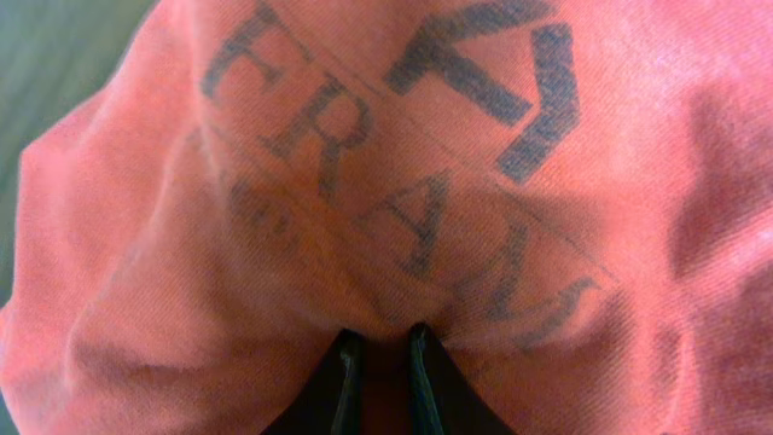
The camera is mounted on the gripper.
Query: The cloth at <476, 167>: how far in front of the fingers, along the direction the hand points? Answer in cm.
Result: 2
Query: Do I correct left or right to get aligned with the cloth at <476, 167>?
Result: right
